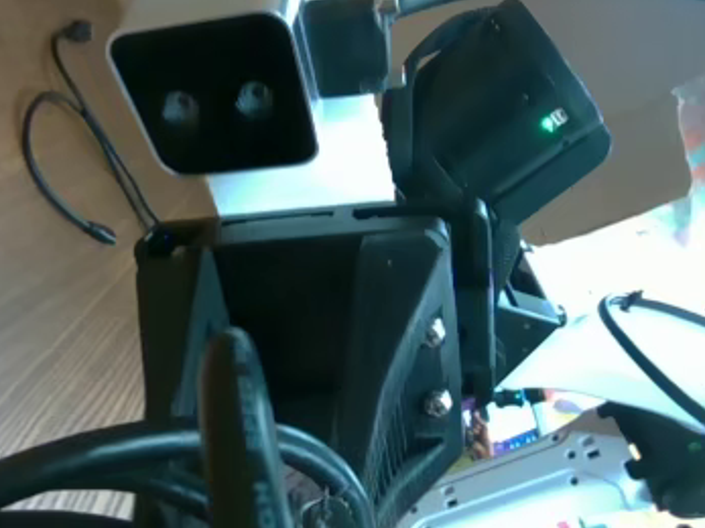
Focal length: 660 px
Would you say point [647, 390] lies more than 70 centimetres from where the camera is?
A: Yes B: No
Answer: B: No
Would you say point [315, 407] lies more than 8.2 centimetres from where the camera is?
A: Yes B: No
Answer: A: Yes
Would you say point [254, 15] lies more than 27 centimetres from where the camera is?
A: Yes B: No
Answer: B: No
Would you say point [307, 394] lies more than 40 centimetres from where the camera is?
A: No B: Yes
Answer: A: No
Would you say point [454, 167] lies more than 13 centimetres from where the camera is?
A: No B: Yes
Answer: B: Yes
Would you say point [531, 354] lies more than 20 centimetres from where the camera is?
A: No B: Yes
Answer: B: Yes
